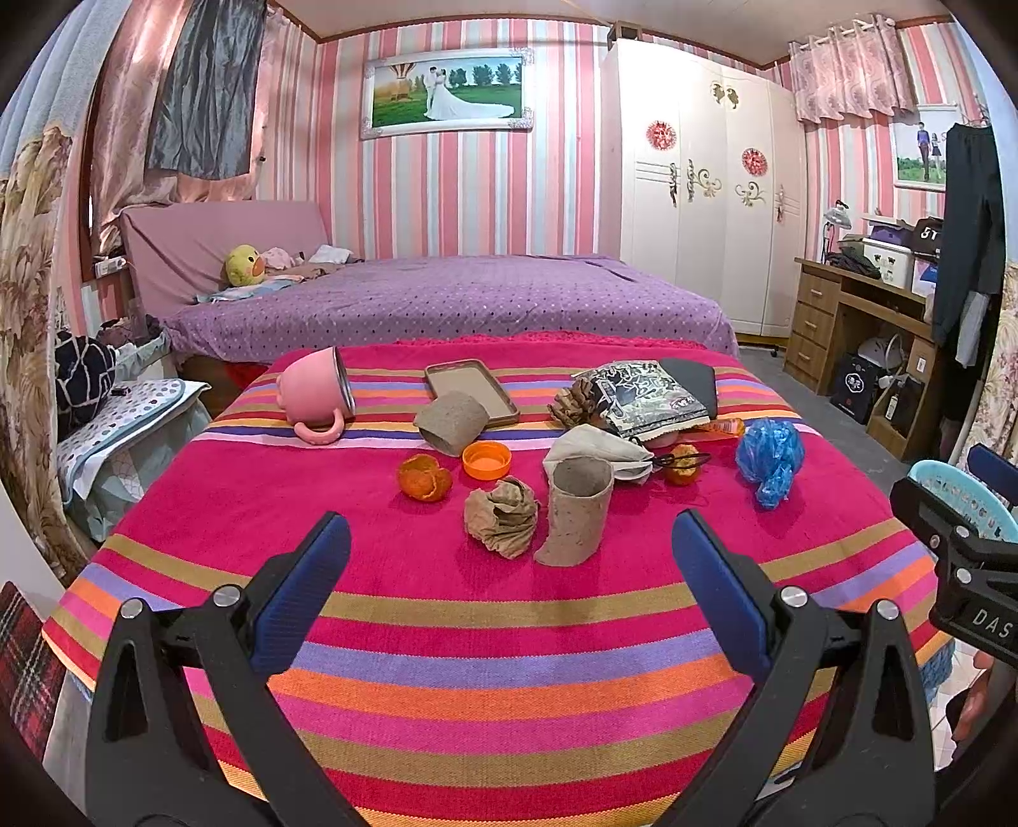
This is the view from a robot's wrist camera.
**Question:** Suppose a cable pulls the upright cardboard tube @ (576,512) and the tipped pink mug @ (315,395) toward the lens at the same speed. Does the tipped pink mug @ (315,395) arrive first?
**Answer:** no

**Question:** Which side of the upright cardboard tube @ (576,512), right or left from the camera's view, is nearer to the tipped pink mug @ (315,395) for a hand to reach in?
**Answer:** left

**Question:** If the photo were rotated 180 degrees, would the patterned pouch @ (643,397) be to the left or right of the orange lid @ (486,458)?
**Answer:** left

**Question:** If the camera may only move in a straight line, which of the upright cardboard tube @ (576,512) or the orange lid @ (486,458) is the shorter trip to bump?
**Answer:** the upright cardboard tube

